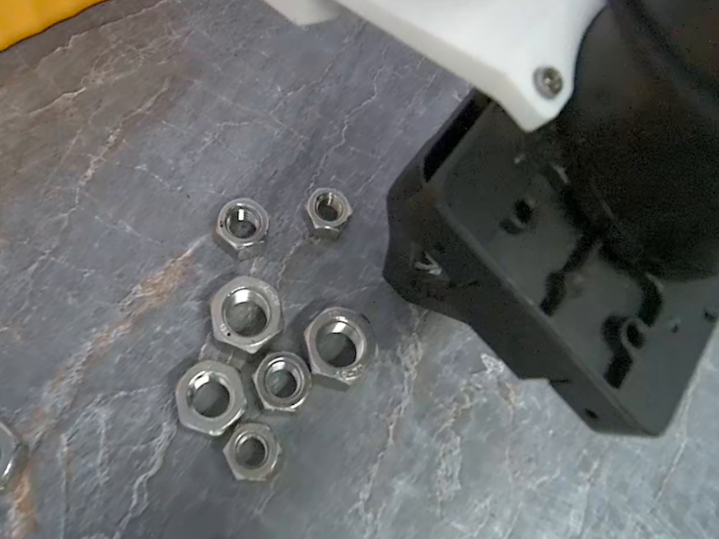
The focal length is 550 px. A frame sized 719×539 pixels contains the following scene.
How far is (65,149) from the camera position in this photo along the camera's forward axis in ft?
0.669

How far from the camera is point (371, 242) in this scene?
0.218 meters

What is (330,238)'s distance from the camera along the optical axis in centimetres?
21.3

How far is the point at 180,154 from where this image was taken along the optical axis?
214mm

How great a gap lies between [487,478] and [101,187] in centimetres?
17.0

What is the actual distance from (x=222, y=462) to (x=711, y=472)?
174mm

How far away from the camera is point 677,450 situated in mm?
213

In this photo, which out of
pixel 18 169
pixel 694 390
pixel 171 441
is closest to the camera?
pixel 171 441

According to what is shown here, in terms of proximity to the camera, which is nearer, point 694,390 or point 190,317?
point 190,317

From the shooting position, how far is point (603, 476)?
0.666 feet

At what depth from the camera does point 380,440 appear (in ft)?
0.621

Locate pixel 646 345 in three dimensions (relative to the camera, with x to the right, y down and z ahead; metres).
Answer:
(0.059, 0.015, 0.122)

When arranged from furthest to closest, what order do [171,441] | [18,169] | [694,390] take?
[694,390]
[18,169]
[171,441]

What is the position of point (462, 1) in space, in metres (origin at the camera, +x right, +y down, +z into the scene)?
(0.018, -0.046, 0.106)

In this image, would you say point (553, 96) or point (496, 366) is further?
point (496, 366)

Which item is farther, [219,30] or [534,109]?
[219,30]

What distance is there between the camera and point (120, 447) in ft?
0.554

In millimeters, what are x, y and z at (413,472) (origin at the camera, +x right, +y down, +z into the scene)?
(17, 64, 188)

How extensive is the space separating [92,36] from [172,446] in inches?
6.45

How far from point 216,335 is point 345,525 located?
0.071m

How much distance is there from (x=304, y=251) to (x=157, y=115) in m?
0.080

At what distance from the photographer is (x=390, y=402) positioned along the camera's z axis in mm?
195

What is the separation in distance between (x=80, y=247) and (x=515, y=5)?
6.23 inches
